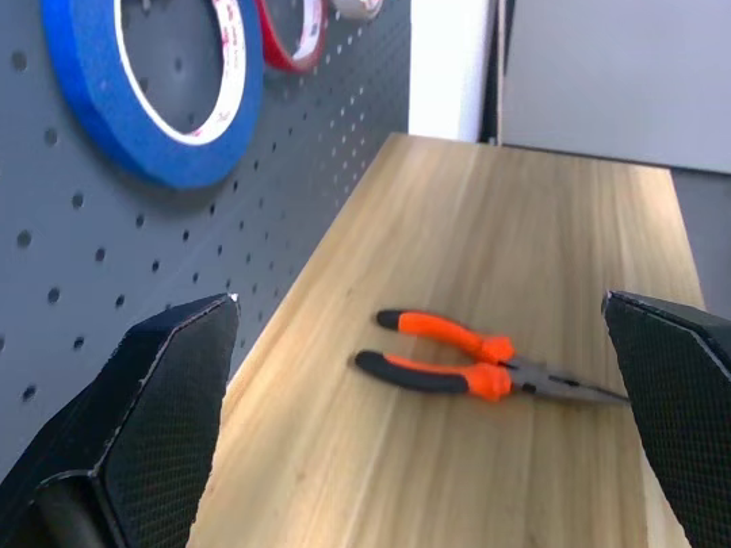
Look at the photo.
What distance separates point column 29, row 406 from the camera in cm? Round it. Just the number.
18
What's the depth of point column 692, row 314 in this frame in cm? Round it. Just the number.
8
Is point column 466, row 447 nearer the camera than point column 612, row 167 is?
Yes
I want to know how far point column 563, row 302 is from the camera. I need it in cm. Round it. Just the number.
37
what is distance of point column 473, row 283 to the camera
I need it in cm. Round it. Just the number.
39
